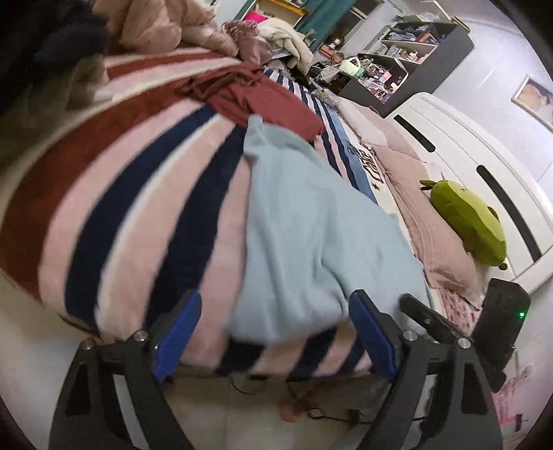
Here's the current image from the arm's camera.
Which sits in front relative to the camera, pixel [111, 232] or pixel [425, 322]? Pixel [111, 232]
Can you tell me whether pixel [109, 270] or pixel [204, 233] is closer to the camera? Pixel [109, 270]
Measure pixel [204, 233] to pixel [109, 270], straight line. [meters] 0.083 m
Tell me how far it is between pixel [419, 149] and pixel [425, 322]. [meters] 1.211 m
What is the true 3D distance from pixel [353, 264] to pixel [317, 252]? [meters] 0.041 m
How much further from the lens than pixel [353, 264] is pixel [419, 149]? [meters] 0.762 m
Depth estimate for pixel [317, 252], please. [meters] 0.196 m
